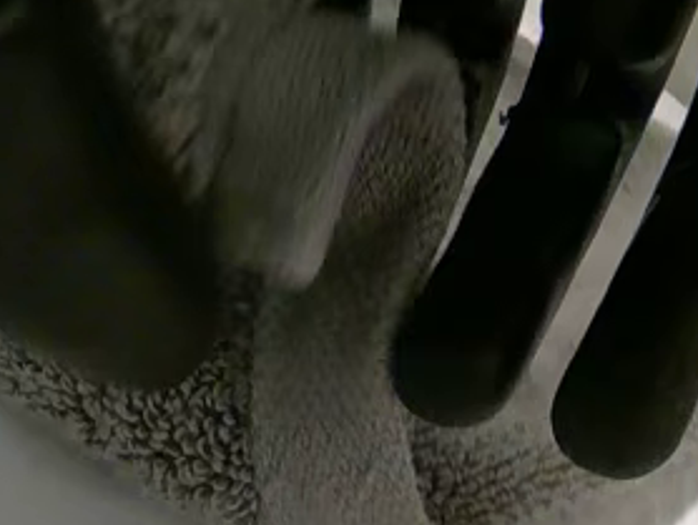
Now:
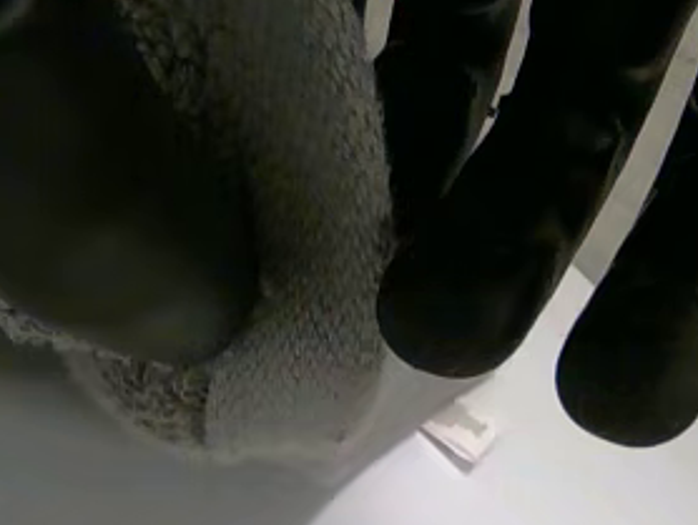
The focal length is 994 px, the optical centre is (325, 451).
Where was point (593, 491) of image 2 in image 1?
out of view
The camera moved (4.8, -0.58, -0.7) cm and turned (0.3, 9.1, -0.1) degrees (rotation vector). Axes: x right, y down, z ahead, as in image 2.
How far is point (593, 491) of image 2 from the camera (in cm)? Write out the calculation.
In image 1: out of view, so can't triangulate
Estimated depth ≈ 40.4 cm
